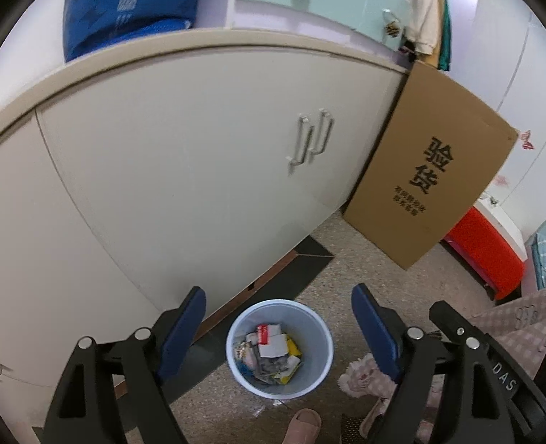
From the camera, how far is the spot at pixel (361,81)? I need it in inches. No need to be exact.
15 in
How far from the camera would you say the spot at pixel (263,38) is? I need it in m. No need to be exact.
0.18 m
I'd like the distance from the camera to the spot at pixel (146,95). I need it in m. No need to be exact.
0.14 m
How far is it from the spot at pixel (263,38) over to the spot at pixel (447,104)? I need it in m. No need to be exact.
0.65 m
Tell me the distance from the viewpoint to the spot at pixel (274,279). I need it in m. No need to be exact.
0.82 m
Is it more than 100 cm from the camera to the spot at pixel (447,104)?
no
